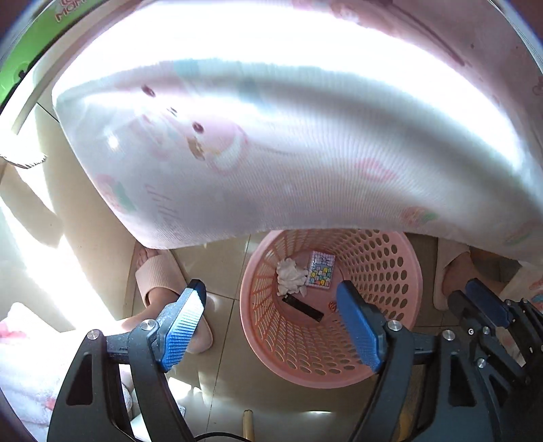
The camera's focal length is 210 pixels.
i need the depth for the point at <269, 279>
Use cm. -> It's 37.7 centimeters away.
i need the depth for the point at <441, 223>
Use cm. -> It's 10.4 centimeters away.
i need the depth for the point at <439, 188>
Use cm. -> It's 6.1 centimeters away.
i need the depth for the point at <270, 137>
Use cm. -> It's 7.4 centimeters away.
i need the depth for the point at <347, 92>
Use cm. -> It's 4.5 centimeters away.
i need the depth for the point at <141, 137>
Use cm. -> It's 8.2 centimeters away.
